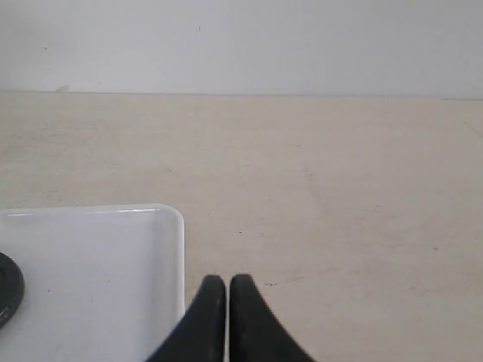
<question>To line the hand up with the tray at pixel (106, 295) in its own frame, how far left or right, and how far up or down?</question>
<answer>The in-plane displacement from the gripper axis to the tray at pixel (106, 295) amounts to 9.7 cm to the left and 12.1 cm down.</answer>
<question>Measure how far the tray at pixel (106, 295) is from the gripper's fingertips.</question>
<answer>The tray at pixel (106, 295) is located 24.1 cm from the end effector's fingertips.</answer>
